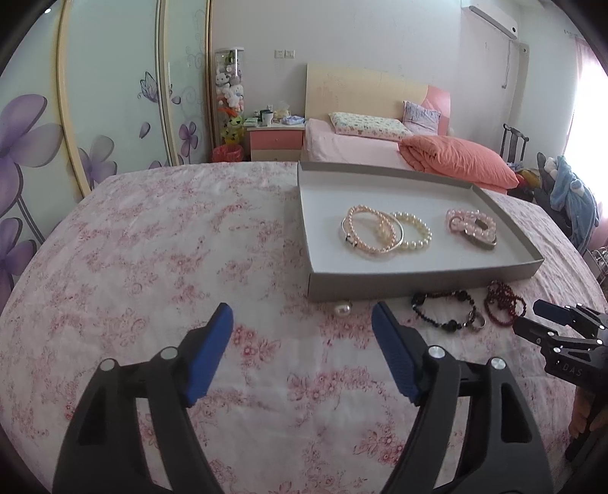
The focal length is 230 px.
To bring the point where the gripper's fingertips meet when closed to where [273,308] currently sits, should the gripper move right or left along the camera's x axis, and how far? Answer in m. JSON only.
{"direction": "left", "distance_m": 0.023}

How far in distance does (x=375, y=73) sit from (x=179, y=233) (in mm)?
2241

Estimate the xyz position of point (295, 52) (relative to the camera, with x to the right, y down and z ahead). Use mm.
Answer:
(-63, -1736, 1529)

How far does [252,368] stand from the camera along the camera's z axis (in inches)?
5.53

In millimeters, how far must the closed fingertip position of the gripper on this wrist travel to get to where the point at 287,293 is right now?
62

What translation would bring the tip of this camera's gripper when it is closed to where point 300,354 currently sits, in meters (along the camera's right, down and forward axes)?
(-0.001, 0.039, 0.021)

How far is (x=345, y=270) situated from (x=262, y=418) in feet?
0.472

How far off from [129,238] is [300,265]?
214 millimetres

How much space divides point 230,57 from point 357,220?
2.033 meters

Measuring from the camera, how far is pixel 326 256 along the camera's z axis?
0.731ft

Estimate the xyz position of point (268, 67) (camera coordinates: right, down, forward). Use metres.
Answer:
(-0.312, -1.613, 1.616)

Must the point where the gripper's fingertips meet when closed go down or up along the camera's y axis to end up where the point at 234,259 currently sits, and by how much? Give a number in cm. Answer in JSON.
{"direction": "up", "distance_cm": 2.4}

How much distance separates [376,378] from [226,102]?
2.150 metres

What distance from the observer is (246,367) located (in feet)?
0.460

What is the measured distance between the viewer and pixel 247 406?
0.120 meters

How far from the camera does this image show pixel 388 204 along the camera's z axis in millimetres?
303

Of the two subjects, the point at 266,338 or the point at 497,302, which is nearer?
the point at 266,338

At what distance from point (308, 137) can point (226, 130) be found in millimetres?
770

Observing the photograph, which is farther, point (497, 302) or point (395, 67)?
point (395, 67)

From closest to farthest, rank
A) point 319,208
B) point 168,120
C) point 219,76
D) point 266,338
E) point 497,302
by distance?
point 266,338 → point 497,302 → point 319,208 → point 168,120 → point 219,76

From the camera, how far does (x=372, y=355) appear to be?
0.151 meters

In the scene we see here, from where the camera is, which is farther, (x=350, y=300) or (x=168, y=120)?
(x=168, y=120)

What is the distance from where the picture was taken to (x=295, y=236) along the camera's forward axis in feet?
0.809

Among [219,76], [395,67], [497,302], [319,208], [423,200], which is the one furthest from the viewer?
[395,67]

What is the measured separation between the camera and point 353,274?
163 millimetres

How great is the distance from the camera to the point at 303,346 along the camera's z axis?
156mm

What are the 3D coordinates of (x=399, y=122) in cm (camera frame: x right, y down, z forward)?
(89.2, -116.8, 180.8)
